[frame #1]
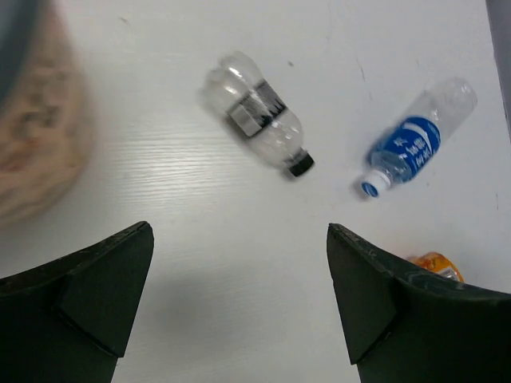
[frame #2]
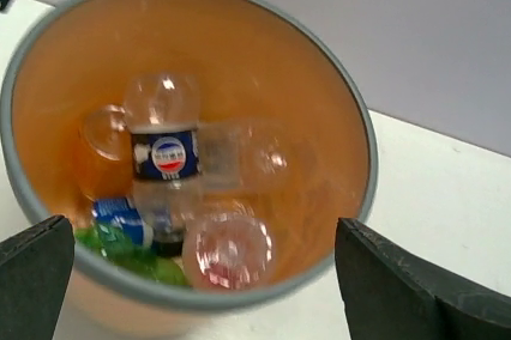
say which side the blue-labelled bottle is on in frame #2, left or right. left
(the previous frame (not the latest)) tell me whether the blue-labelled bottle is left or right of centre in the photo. right
